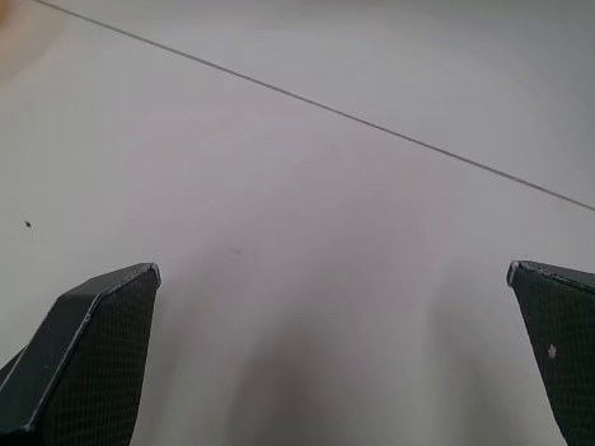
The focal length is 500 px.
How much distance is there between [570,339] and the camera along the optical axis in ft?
0.277

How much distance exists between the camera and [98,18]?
0.229 metres

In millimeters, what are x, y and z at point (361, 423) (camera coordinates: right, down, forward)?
(16, 50, 123)

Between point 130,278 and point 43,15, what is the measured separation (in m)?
0.195

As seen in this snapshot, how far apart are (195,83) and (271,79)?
33 millimetres

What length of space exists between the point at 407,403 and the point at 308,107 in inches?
5.05

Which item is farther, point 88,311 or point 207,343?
point 207,343

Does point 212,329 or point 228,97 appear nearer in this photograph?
point 212,329

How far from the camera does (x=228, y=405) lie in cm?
11.7

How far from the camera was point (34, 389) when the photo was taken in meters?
0.057

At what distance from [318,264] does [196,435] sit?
0.062 metres

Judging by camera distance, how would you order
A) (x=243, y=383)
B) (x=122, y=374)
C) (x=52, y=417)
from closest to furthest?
(x=52, y=417), (x=122, y=374), (x=243, y=383)

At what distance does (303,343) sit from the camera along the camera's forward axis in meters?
0.134

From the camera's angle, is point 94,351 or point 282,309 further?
point 282,309

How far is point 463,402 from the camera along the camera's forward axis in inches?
5.19

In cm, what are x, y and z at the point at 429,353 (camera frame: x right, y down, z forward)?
(3.6, 3.6, 14.0)

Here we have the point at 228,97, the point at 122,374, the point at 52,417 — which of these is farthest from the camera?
the point at 228,97

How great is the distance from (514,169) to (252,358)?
0.142 meters

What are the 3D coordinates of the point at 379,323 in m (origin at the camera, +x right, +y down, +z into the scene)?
(0.023, 0.029, 0.143)

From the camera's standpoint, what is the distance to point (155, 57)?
21.7 centimetres

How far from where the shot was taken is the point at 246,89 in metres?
0.213

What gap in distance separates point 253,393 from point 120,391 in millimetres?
52

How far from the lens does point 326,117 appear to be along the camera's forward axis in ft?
0.692
